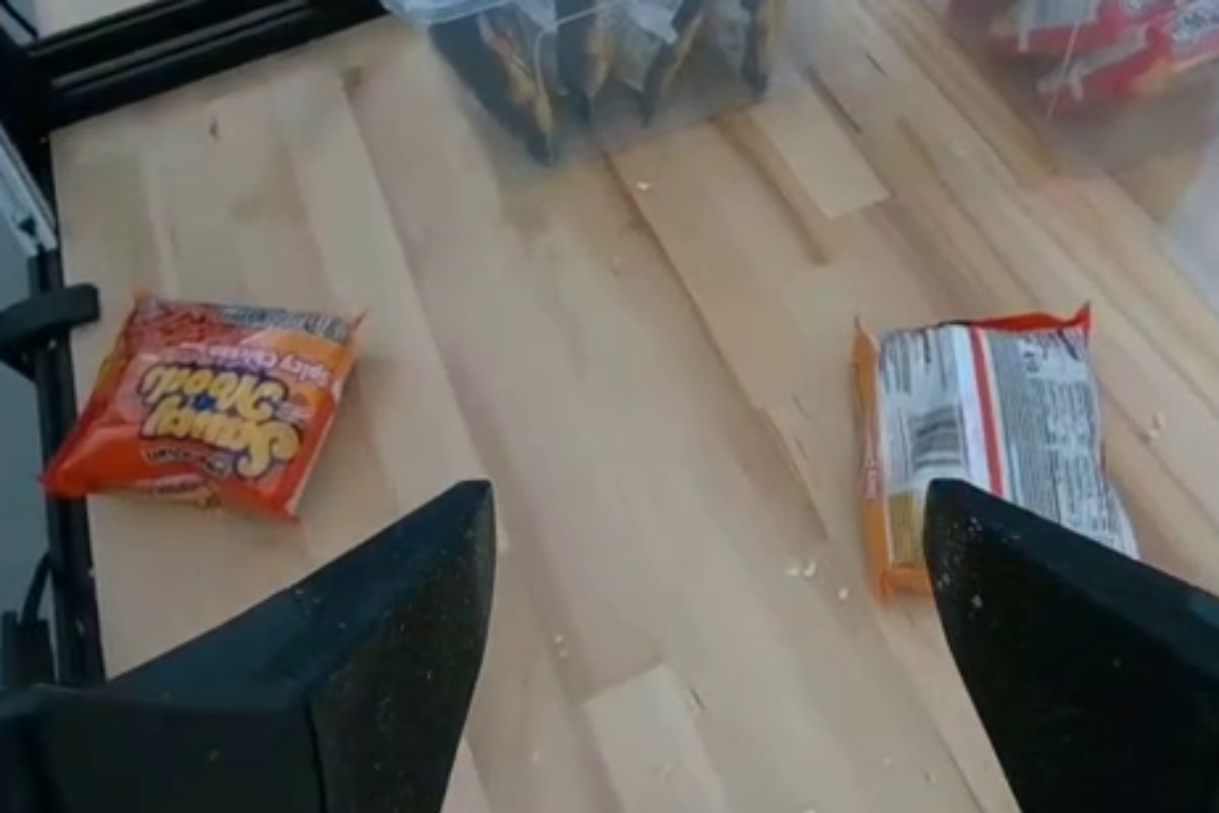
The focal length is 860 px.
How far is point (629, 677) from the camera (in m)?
0.381
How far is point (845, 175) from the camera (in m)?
0.516
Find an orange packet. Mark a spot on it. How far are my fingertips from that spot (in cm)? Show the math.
Where the fingertips would meet: pixel (722, 509), depth ≈ 10.9 cm
Orange packet: pixel (209, 413), depth ≈ 41.1 cm
Ahead = object depth − fingertip depth = 41.1 − 10.9 = 30.2 cm
Right of the fingertips ≈ -21.7 cm
Down from the fingertips ≈ 0.5 cm
Total distance = √(ahead² + right² + down²) = √(30.2² + (-21.7)² + 0.5²) = 37.2 cm
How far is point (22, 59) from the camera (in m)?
0.561
